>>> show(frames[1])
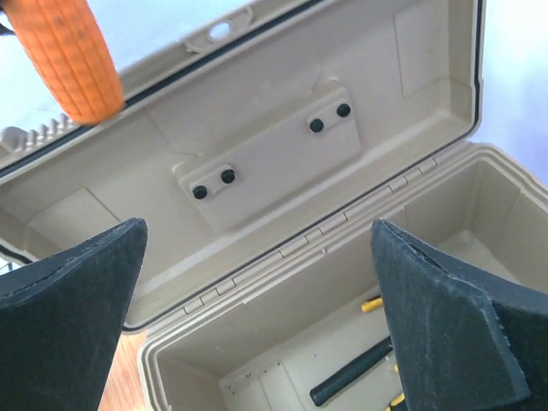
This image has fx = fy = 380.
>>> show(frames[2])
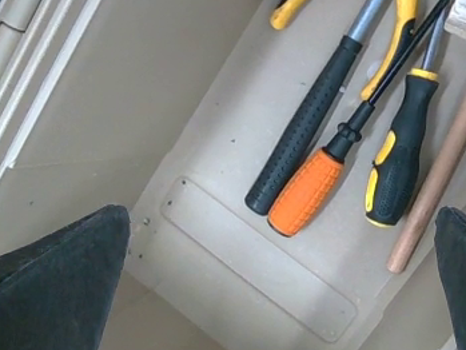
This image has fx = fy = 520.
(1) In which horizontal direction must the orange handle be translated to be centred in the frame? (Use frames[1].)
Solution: right
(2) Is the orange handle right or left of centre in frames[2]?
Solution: right
